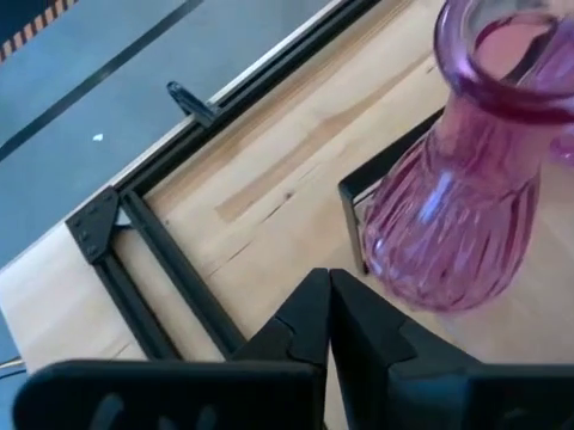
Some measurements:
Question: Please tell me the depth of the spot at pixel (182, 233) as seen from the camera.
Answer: approx. 0.392 m

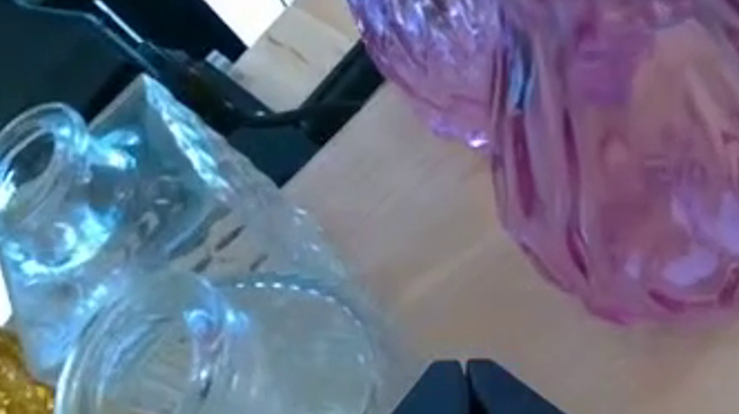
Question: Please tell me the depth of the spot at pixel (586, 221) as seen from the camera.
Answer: approx. 0.113 m

